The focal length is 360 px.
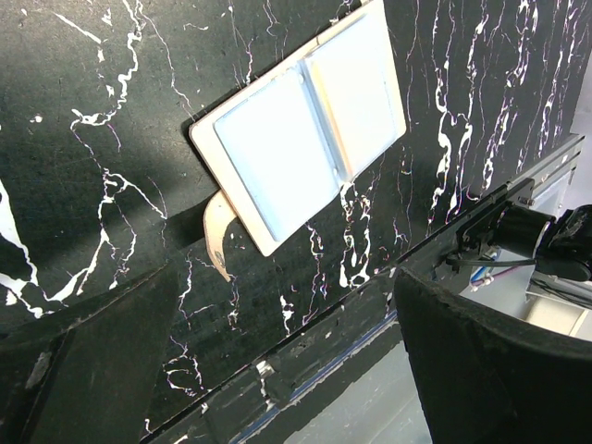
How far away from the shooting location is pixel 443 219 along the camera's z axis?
40.9 cm

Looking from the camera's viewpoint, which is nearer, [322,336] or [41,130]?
[41,130]

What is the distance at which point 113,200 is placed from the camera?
0.18m

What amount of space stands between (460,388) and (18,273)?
0.601 ft

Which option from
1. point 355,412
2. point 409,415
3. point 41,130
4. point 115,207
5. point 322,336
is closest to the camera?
point 41,130

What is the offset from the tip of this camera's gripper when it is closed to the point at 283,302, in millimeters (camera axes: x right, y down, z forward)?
(-3, 42, 135)

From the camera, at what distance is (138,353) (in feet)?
0.36

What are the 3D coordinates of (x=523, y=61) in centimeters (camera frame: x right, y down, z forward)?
(26.4, -18.4, 40.5)

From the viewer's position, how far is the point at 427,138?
33.4cm

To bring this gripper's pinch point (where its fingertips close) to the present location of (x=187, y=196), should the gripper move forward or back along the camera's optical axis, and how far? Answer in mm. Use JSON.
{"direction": "forward", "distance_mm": 54}

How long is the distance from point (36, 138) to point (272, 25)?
0.435ft

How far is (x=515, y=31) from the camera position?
37.2cm

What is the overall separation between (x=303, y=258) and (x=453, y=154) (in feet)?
0.69

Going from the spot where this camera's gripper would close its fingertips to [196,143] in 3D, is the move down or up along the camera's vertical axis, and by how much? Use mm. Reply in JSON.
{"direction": "up", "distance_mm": 61}

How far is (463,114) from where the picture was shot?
0.36 meters

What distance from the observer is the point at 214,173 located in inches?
7.95

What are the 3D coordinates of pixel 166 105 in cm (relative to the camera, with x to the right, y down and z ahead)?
(-6.2, -5.9, 18.0)

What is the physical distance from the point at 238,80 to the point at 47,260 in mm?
133

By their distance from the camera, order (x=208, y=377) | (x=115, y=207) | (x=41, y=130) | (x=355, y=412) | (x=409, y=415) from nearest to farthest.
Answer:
1. (x=41, y=130)
2. (x=115, y=207)
3. (x=208, y=377)
4. (x=355, y=412)
5. (x=409, y=415)

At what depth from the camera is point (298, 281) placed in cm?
28.8

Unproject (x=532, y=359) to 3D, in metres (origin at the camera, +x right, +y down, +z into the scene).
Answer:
(0.043, 0.024, 0.064)

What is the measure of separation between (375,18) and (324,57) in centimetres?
5.0

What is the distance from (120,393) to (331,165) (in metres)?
0.19

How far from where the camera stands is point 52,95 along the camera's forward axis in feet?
0.49

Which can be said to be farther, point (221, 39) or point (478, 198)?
point (478, 198)

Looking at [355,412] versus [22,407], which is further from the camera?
[355,412]

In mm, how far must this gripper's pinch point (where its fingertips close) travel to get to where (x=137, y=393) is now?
68
